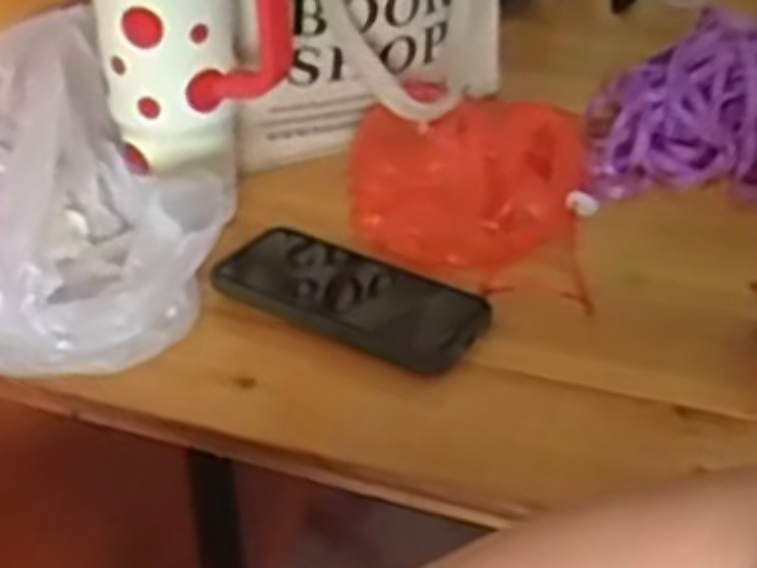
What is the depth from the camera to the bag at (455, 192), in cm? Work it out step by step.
Edges: (347, 171), (585, 170)
True span across the view ≈ 16.0 cm
Span in the image = √((585 − 347)² + (171 − 170)²) = 238 px
Focal length ≈ 1190 px
Depth = focal length × true span ÷ span in the image = 1190 × 16.0 ÷ 238 = 80.0 cm
